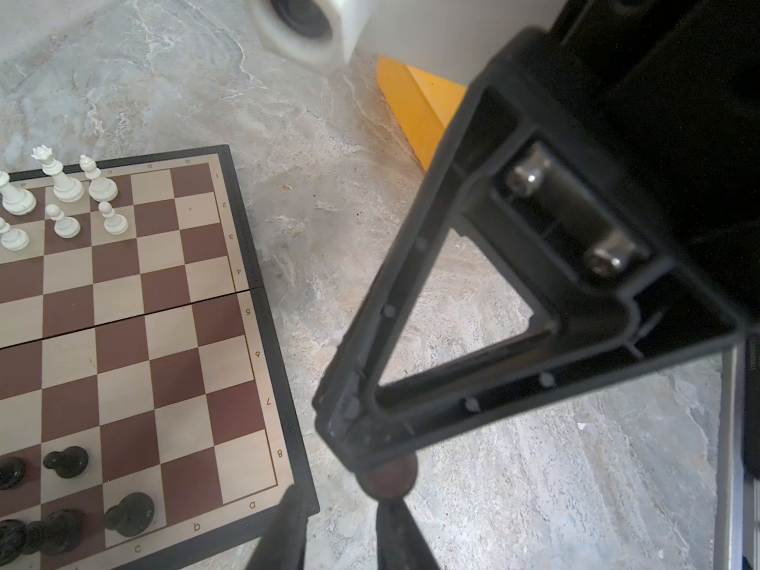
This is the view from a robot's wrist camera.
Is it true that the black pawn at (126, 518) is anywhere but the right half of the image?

yes

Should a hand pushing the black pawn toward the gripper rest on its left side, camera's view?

yes

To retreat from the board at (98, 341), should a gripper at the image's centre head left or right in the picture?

right

